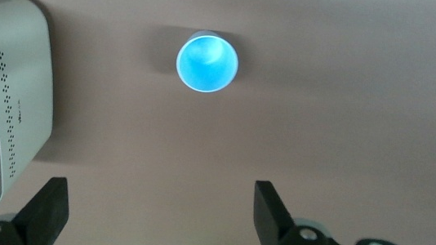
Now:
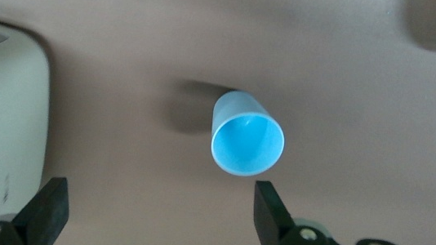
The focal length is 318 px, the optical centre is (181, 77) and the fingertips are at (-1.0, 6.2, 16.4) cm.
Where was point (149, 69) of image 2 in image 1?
[128, 20]
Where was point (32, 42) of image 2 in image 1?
[32, 4]
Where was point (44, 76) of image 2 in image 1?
[44, 29]
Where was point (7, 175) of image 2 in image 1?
[19, 100]
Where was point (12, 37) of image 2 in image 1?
[16, 0]
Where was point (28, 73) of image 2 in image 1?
[31, 25]
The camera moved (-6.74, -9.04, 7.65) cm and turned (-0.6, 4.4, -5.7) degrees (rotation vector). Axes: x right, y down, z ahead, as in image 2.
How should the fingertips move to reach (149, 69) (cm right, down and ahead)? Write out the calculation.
Same point in image 1: (128, 20)
Lens distortion: small
Without the rotation = (128, 20) rotated by (0.6, -4.4, 5.7) degrees = (109, 9)
Shift in y = 9 - 69 = -60 px
Pixels from centre = 9 - 77 = -68 px
Depth = (focal length × move down - pixels from centre × move ahead) / shift = (318 × (-9.04) - (-68) × 7.65) / (-60) = (-2874.72 - (-520.2)) / (-60) = -2354.52 / (-60) = 39.2 cm
Right of the camera = (x - centre x) × depth / focal length = (149 - 181) × 39.2 / 318 = -3.9 cm
Down from the camera = (y - centre y) × depth / focal length = (69 - 77) × 39.2 / 318 = -1.0 cm
Offset = (right, down, depth) - fingertips = (-3.9, -1.0, 39.2) - (-1.0, 6.2, 16.4) = (-2.9, -7.2, 22.8) cm
Between the fingers? no
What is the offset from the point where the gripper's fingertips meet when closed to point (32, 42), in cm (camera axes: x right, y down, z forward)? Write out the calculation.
Same point in image 1: (32, 4)
Lens distortion: small
Without the rotation = (32, 4) rotated by (0.6, -4.4, 5.7) degrees = (9, -19)
Shift in y = -19 - 42 = -61 px
Pixels from centre = -19 - 77 = -96 px
Depth = (focal length × move down - pixels from centre × move ahead) / shift = (318 × (-9.04) - (-96) × 7.65) / (-61) = (-2874.72 - (-734.4)) / (-61) = -2140.32 / (-61) = 35.1 cm
Right of the camera ≈ -16.6 cm
Down from the camera ≈ -4.0 cm
Offset = (right, down, depth) - fingertips = (-16.6, -4.0, 35.1) - (-1.0, 6.2, 16.4) = (-15.6, -10.2, 18.7) cm
Between the fingers? no
